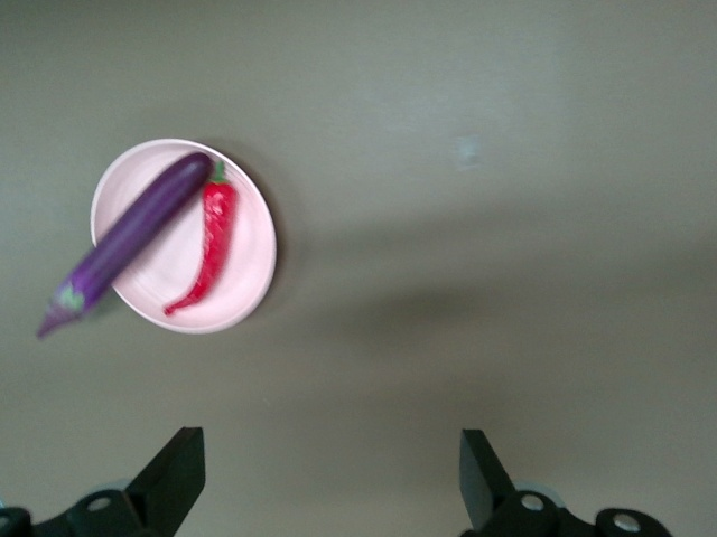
For the TCP to aim directly at the pink plate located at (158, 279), the required in-plane correction is 0.214 m left and 0.028 m up.
Only counting the approach direction, the pink plate is forward of the fingertip plane by 0.314 m.
From the viewpoint of this photo, the eggplant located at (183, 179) is 0.412 m away.
In the end effector's own frame, reaching the red chili pepper takes a move of 0.127 m left, 0.114 m up and 0.265 m forward.
